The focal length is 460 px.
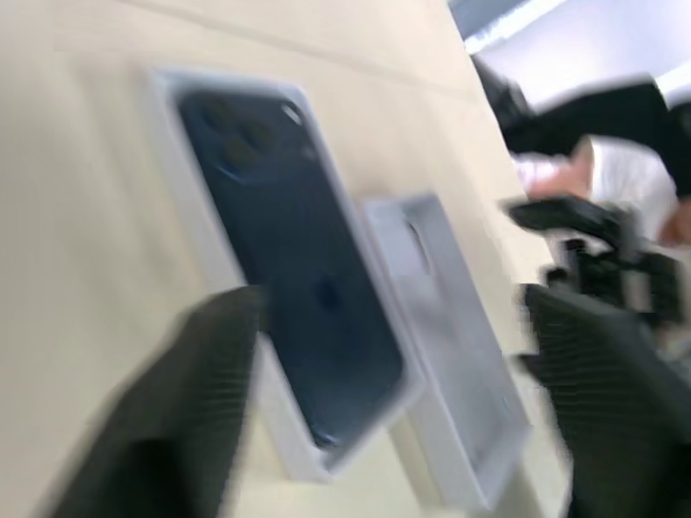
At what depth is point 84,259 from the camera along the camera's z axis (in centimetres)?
14.9

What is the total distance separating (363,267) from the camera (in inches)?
9.16

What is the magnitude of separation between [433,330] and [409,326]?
0.06 metres

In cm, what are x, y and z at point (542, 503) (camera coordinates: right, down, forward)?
(15.3, 19.0, 35.0)

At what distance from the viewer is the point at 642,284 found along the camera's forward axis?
0.23 metres

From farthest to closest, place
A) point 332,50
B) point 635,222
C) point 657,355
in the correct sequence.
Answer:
point 332,50, point 635,222, point 657,355

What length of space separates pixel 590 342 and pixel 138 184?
0.16 metres

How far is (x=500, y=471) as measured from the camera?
28.5cm

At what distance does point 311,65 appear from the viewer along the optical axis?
28.6 centimetres

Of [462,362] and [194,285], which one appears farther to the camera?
[462,362]

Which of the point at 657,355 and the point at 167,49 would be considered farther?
the point at 167,49

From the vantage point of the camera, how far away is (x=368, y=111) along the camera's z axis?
12.77 inches

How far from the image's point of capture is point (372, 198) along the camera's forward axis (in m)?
0.29

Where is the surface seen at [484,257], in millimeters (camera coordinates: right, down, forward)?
(122, -1, 401)

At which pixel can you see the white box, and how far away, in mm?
[285,433], 174 mm

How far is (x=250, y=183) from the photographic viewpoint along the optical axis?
0.19 metres

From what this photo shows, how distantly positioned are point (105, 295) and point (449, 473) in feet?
0.67

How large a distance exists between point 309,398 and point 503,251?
322 millimetres
